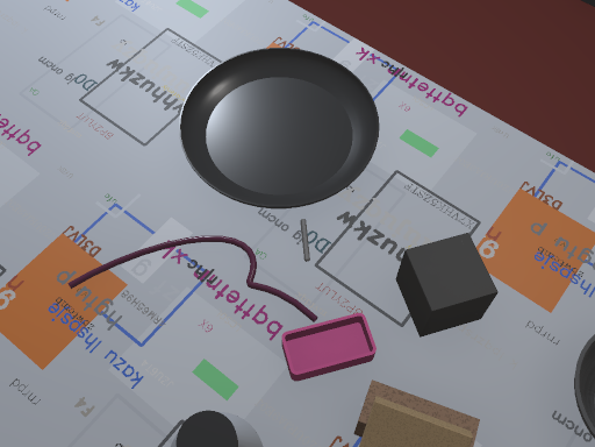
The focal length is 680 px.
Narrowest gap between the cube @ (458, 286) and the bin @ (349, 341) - 1.5 inches
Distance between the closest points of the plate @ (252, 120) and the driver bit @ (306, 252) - 0.4 inches
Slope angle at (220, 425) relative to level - 0°
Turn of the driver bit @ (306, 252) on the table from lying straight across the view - 85°
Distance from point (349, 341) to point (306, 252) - 3.4 inches
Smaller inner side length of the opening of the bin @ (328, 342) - 1.2 inches
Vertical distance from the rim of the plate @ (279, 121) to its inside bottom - 0.7 inches
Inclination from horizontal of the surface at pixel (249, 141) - 0°
